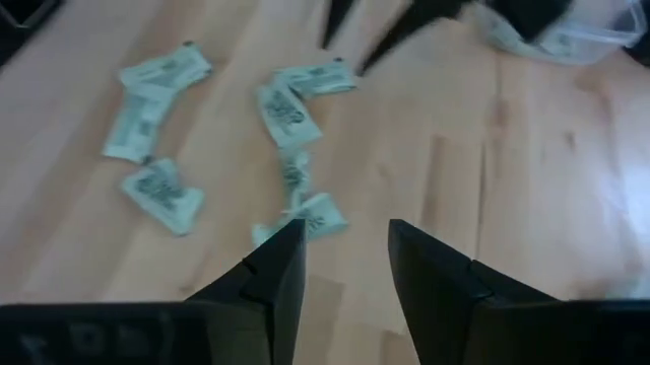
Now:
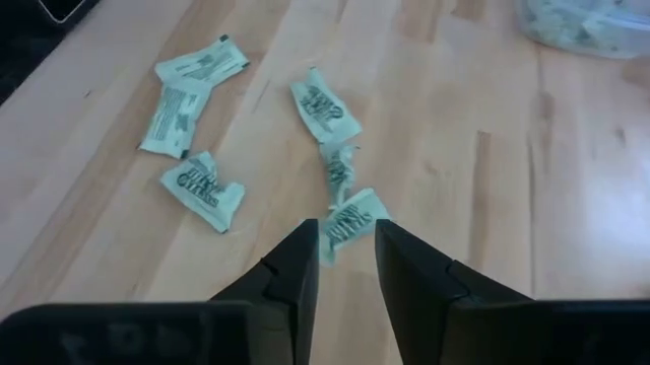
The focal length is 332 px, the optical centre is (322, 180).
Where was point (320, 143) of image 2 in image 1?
[279, 147]
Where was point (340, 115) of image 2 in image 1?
[301, 119]
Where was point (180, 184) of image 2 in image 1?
[140, 189]
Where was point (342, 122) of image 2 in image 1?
[303, 126]
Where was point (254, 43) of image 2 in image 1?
[219, 48]
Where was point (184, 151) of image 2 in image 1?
[146, 157]
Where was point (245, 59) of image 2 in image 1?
[208, 65]
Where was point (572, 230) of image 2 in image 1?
[516, 231]
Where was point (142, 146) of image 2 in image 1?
[103, 151]
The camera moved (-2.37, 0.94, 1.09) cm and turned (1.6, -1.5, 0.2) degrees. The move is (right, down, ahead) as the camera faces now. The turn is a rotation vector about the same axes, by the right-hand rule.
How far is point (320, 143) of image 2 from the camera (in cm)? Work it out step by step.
Match in image 1: (279, 147)
Lens distortion: small
With the camera's turn undone = (279, 147) rotated by (-1.6, 1.5, -0.2) degrees = (288, 157)
Shift in x = 288 − 320 = -32 px
Pixels from centre = 288 − 322 = -34 px
Depth = (focal length × move right − pixels from centre × move ahead) / shift = (332 × (-2.37) − (-34) × 1.09) / (-32) = (-786.84 − (-37.06)) / (-32) = -749.78 / (-32) = 23.4 cm
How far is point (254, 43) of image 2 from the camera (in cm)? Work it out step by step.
Match in image 1: (219, 48)
Lens distortion: small
With the camera's turn undone = (219, 48) rotated by (-1.6, 1.5, -0.2) degrees = (229, 60)
Shift in x = 229 − 254 = -25 px
Pixels from centre = 229 − 322 = -93 px
Depth = (focal length × move right − pixels from centre × move ahead) / shift = (332 × (-2.37) − (-93) × 1.09) / (-25) = (-786.84 − (-101.37)) / (-25) = -685.47 / (-25) = 27.4 cm
